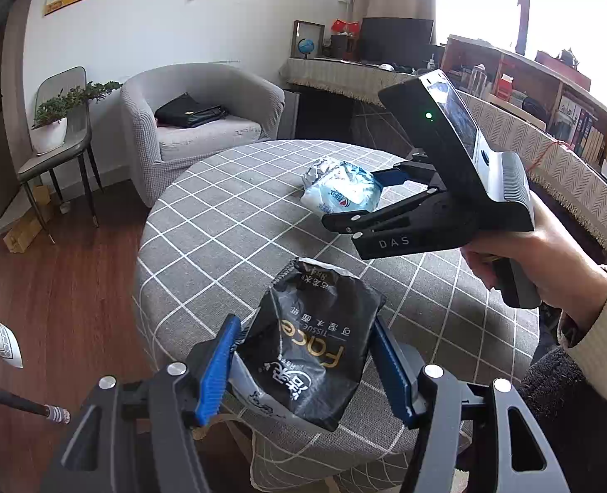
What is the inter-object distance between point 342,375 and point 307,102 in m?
1.642

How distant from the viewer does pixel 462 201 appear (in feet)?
0.410

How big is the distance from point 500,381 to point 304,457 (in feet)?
0.355

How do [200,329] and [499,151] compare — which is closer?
[200,329]

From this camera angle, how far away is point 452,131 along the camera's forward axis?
0.104 metres

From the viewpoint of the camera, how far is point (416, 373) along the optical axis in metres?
0.076

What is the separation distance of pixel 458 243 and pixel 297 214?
165mm

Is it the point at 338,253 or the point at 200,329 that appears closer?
the point at 200,329

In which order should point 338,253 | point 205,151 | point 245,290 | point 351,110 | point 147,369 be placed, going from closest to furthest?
1. point 245,290
2. point 338,253
3. point 147,369
4. point 205,151
5. point 351,110

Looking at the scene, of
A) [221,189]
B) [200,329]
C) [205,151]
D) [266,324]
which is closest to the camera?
[266,324]

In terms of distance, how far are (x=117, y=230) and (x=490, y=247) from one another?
4.217ft

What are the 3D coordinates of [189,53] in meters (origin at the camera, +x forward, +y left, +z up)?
(1.055, 0.658, 1.124)

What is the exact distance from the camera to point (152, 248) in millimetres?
197

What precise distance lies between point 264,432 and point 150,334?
0.100 metres

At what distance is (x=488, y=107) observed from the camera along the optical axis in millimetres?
591

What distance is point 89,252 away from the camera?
2.719 ft

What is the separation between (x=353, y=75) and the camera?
1036 mm

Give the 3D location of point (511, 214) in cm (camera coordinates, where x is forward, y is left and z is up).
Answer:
(10.5, -11.4, 1.9)

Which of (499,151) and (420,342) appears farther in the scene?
(499,151)

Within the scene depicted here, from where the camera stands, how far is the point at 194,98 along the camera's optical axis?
3.786 ft

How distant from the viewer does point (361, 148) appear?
46.2cm

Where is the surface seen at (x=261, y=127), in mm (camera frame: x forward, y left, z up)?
(1081, 194, 549)

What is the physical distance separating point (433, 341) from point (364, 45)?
1.910 meters
